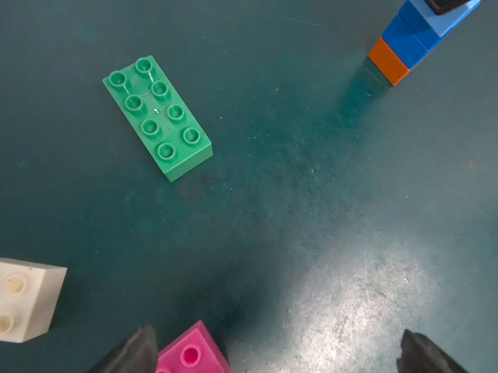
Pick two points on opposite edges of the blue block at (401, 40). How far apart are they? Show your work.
Actual size ≈ 3.1 cm
Edges: (389, 25), (419, 61)
Size in pixels = √((419 - 389)² + (61 - 25)²) = 47 px
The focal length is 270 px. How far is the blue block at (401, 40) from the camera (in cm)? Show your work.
Depth = focal length · actual size / size in pixels = 270 · 3.1 / 47 = 17.8 cm
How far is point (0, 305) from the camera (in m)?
0.12
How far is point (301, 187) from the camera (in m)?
0.17
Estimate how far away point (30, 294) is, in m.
0.12
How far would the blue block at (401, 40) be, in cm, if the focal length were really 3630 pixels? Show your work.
Depth = focal length · actual size / size in pixels = 3630 · 3.1 / 47 = 239.4 cm
